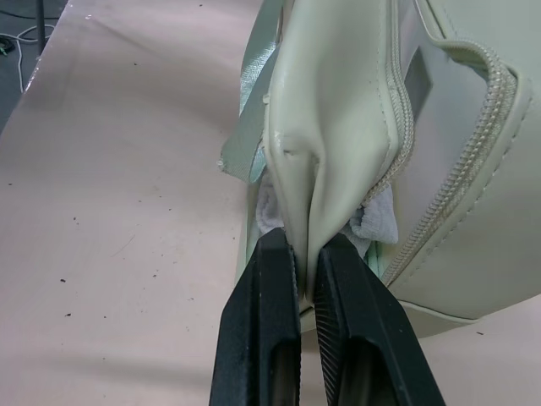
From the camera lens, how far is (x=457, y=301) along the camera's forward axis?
0.396 ft

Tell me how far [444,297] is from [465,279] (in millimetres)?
15

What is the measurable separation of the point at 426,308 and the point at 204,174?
16.0 cm

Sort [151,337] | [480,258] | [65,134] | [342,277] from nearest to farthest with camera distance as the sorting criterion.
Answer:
[342,277] → [480,258] → [151,337] → [65,134]

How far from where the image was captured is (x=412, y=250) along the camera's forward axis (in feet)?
0.318

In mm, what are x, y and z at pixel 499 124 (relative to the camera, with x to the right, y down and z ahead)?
(51, -17, 72)

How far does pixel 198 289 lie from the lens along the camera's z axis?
18.8 centimetres

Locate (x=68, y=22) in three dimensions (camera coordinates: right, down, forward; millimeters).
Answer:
(-181, -165, 303)

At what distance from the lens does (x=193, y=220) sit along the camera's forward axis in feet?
0.693

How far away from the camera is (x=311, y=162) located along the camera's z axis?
0.252ft

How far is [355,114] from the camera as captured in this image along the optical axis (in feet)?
0.276

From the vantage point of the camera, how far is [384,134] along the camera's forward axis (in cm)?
8.0

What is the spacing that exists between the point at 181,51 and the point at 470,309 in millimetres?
299

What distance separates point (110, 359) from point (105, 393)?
0.049 ft

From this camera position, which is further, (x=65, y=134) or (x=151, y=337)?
(x=65, y=134)

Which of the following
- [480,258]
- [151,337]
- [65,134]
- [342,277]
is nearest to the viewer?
[342,277]

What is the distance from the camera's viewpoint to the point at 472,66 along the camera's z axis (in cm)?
8.4

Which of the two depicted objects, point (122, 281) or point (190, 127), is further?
point (190, 127)

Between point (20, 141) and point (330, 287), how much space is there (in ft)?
0.795

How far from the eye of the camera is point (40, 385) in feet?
0.497

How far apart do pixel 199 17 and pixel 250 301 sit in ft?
1.161

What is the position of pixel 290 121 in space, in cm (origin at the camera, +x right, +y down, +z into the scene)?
(0.5, -1.8, 7.6)

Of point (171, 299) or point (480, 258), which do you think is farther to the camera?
point (171, 299)
